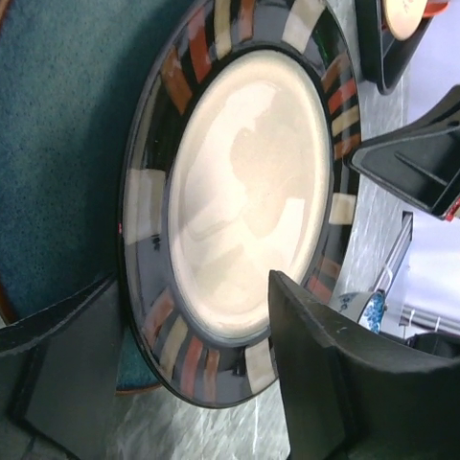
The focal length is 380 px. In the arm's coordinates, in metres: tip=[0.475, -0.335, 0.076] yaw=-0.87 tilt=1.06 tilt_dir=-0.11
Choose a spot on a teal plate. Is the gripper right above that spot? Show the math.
Teal plate: at (45, 163)
Spot straight below the gripper: (167, 267)
Gap right in the image ≈ -0.039 m
Gap up in the image ≈ 0.045 m
Image right, in the arm's axes = (cos(yaw), sin(yaw)) = (cos(-0.87), sin(-0.87)) = (0.645, -0.764)
Image up, in the arm's axes = (-sin(yaw), cos(yaw)) = (0.764, 0.645)
Move = gap right × image right + gap up × image up = -0.039 × (0.645, -0.764) + 0.045 × (0.764, 0.645) = (0.009, 0.059) m
New position = tip + move = (0.475, -0.335) + (0.009, 0.059) = (0.484, -0.276) m
Length of the move = √(0.009² + 0.059²) = 0.060 m
Lined up (within 0.02 m)? 0.060 ≥ 0.02, so no
